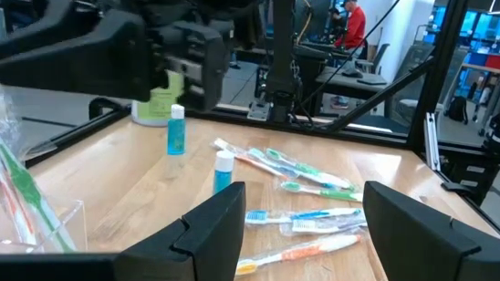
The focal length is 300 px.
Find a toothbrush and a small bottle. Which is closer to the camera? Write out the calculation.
Toothbrush: pixel (333, 243), depth ~ 36.9 cm
Small bottle: pixel (177, 133), depth ~ 53.5 cm
Compare the depths: 36.9 < 53.5
Closer: toothbrush
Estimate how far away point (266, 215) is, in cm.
40.4
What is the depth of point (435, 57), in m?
0.688
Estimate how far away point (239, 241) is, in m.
0.095
